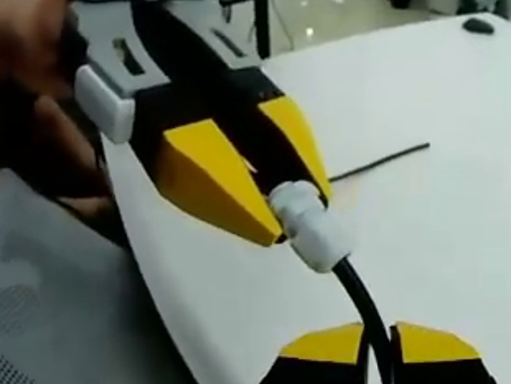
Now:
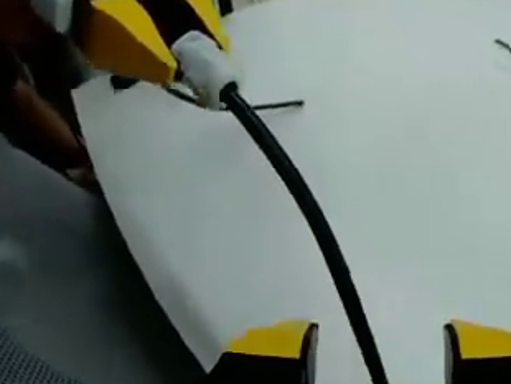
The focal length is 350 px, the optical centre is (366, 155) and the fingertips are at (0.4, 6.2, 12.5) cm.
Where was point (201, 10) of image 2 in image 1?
[296, 139]
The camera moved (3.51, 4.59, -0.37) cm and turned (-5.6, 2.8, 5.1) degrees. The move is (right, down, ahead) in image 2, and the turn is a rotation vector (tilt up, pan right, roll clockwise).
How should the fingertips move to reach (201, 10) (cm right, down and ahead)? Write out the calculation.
In image 1: (296, 139)
Lens distortion: too large to triangulate
Depth by eye ≈ 13.3 cm
Right of the camera ≈ -7.3 cm
Down from the camera ≈ -6.4 cm
From the fingertips = (right, down, depth) - fingertips = (-7.3, -6.4, 13.3) - (0.4, 6.2, 12.5) = (-7.7, -12.6, 0.8) cm
Would closing now pinch that exact spot? no
